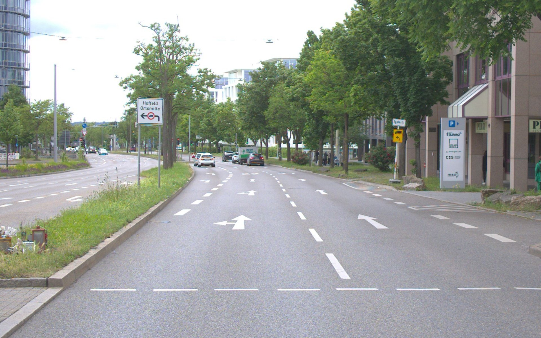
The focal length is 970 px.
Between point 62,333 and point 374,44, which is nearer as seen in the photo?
point 62,333

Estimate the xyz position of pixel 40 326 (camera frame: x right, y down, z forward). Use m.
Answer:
(-2.00, 1.40, 8.48)

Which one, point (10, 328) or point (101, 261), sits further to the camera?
point (101, 261)

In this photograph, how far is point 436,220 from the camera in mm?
23050

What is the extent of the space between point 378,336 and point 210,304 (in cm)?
224

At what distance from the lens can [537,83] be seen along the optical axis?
37.8 m

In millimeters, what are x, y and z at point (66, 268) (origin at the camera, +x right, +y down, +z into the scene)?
(-2410, 1225, 11508)

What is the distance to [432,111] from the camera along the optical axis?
46388 mm

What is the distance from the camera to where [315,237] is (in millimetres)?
18440

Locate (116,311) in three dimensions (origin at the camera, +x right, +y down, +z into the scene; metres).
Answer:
(-1.46, 1.39, 9.26)

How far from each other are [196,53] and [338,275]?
221ft

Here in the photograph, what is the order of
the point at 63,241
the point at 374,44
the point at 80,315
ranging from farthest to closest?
the point at 374,44 → the point at 63,241 → the point at 80,315

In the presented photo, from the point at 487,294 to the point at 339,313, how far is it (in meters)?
2.30

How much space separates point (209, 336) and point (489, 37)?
60.5 ft

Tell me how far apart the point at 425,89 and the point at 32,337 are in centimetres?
3919

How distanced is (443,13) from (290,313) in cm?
1776

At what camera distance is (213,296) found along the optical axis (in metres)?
10.4

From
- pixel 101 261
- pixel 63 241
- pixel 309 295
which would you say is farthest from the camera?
pixel 63 241

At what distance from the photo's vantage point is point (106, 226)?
18.5 m

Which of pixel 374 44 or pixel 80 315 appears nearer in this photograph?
pixel 80 315

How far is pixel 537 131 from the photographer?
37.8m

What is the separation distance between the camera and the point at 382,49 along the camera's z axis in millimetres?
47559

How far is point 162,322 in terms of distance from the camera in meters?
8.87
